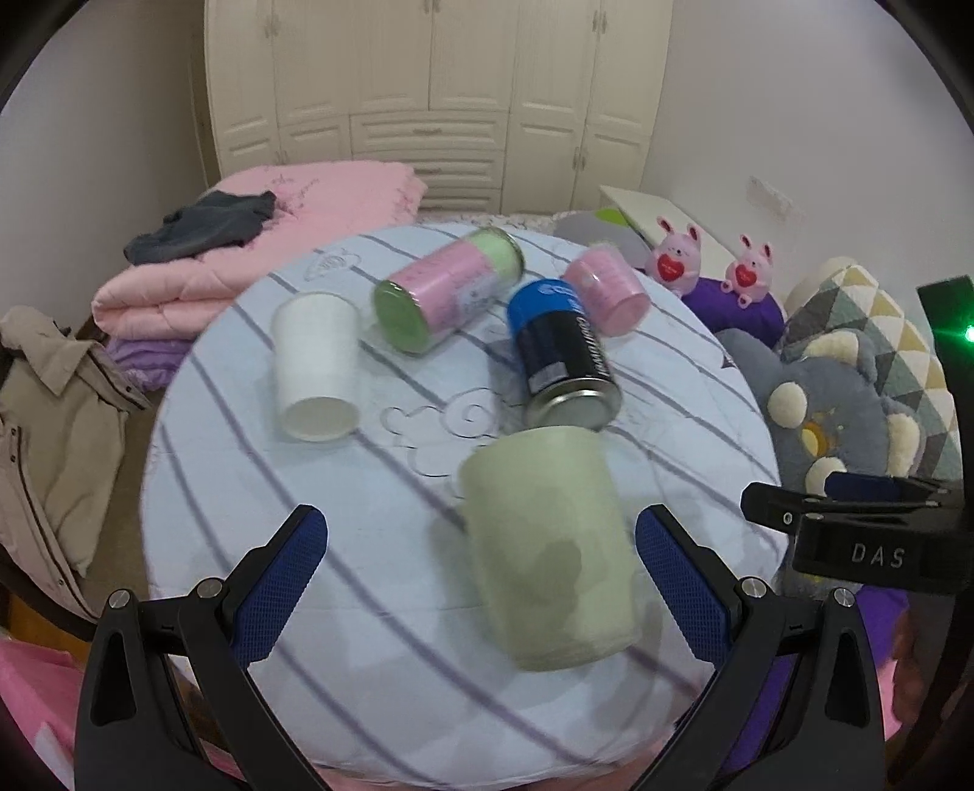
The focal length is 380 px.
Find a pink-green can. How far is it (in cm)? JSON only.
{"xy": [447, 296], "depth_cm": 27.2}
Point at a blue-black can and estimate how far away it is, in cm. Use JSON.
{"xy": [562, 353], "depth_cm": 22.5}
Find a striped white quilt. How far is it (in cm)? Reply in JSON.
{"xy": [364, 547], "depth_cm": 19.3}
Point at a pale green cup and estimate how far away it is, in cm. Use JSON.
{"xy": [548, 547], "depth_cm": 14.0}
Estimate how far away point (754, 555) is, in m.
0.19
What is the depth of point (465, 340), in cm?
31.4
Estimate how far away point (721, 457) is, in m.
0.25
